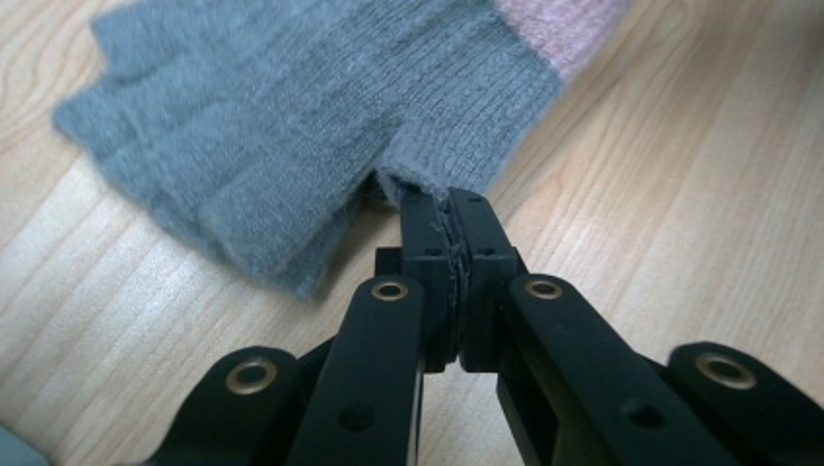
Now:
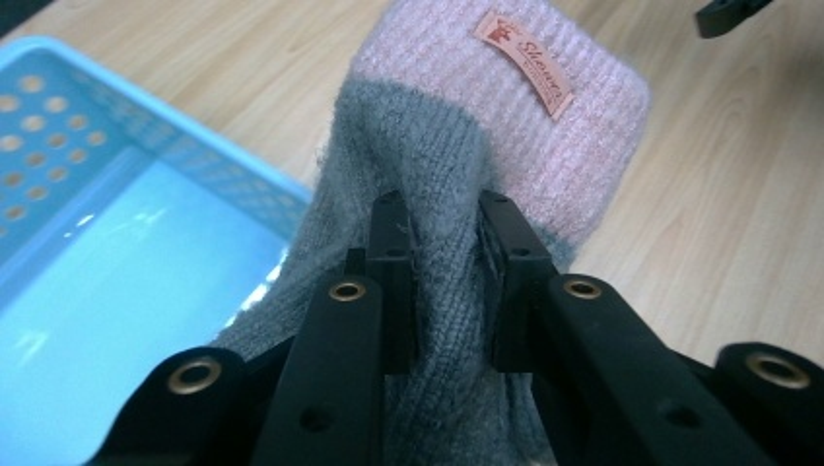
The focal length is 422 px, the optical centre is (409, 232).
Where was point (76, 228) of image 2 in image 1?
out of view
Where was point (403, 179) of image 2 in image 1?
moved
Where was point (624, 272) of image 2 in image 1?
hidden
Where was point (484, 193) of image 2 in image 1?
moved
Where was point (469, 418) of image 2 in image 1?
moved
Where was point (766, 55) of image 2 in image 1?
out of view
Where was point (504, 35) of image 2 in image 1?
out of view
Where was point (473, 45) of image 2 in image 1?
out of view
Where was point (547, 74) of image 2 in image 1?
out of view
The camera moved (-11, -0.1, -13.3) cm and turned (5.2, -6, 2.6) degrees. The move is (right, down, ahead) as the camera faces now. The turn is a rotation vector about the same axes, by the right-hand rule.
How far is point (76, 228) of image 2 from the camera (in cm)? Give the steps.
Same point in image 1: out of view, so can't triangulate
Depth: about 26.3 cm
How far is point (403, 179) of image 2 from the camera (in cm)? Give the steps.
Same point in image 1: it moved, so can't triangulate
Depth: about 10.1 cm
